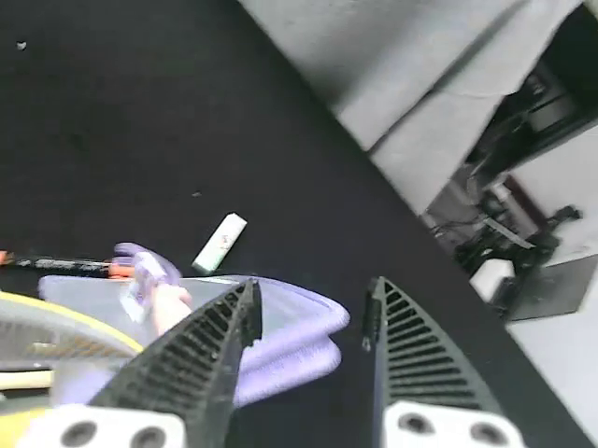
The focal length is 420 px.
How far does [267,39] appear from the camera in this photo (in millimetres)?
538

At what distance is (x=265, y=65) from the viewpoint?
1.701 feet

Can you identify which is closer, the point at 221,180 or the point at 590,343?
the point at 221,180

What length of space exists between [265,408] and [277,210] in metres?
0.191

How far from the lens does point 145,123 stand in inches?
16.96

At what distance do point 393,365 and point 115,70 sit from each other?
1.455 feet

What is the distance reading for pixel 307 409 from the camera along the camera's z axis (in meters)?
0.386

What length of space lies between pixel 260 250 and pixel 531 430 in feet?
1.190

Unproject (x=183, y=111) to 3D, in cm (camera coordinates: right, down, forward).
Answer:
(-11.7, -11.3, 45.2)

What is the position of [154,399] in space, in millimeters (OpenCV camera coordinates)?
(-27, 35, 82)

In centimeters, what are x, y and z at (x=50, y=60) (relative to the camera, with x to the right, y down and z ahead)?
(-23.7, -15.4, 41.6)

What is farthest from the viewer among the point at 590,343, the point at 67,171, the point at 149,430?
the point at 590,343

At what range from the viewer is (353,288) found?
1.477 feet

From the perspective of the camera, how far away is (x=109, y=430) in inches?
2.81

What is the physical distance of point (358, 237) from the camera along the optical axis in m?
0.477

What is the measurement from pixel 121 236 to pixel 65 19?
244mm

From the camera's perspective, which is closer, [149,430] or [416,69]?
[149,430]

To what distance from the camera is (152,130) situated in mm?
431

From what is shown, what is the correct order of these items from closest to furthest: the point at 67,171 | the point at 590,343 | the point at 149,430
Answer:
the point at 149,430
the point at 67,171
the point at 590,343

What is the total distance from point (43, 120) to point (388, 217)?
14.62 inches

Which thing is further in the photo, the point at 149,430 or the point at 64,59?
the point at 64,59

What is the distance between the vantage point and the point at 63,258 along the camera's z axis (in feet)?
1.160

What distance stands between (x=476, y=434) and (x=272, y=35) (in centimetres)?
57.7
